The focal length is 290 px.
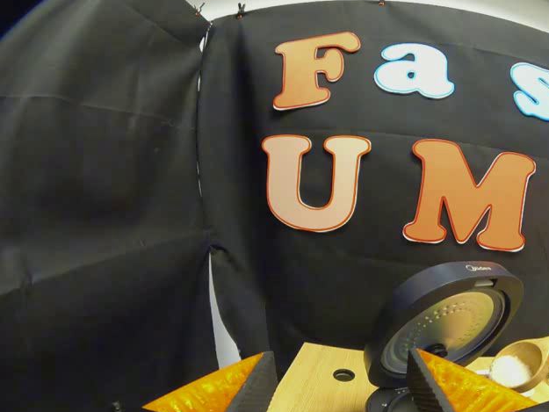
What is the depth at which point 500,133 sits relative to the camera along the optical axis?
586mm

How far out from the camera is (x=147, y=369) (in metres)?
0.645

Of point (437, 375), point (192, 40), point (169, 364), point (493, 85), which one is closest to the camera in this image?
point (437, 375)

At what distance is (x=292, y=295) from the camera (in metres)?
0.934

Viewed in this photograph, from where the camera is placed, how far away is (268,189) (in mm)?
912

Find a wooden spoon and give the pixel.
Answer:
[536, 355]

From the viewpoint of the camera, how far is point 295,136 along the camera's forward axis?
846 mm

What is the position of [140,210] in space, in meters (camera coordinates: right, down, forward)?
(-0.381, 0.004, 0.732)

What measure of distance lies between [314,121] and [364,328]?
2.520ft

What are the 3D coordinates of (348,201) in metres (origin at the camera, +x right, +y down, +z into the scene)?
(0.211, -0.016, 0.786)

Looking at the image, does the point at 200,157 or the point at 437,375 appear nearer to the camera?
the point at 437,375

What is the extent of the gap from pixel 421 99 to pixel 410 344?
0.727 m

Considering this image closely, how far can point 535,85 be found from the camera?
0.513 m

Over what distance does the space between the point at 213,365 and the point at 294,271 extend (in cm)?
58.8

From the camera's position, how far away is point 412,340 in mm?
317

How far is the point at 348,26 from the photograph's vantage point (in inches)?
29.85

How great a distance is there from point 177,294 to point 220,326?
0.291 metres

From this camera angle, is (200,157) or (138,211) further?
(200,157)
